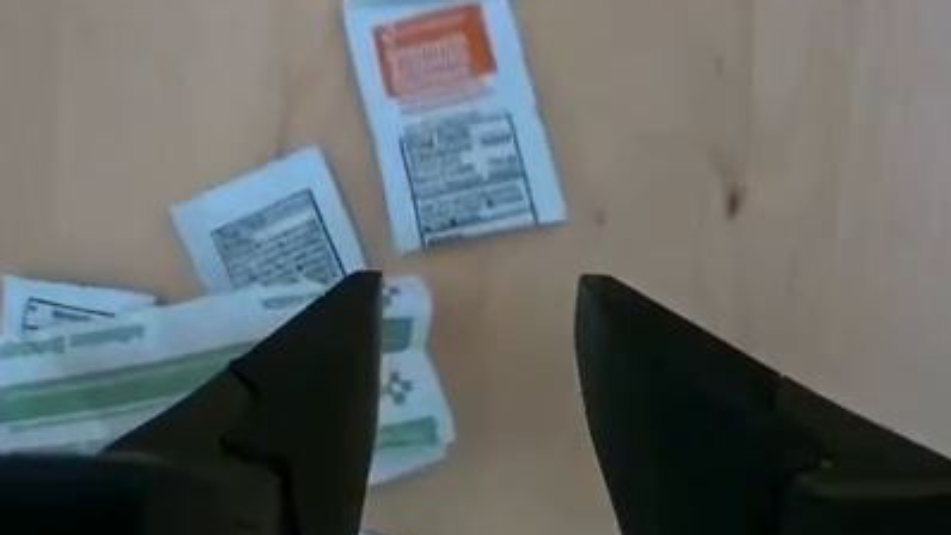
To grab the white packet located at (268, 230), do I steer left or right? left
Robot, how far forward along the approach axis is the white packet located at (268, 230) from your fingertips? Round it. 4 centimeters
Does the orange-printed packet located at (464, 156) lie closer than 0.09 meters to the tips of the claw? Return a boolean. true
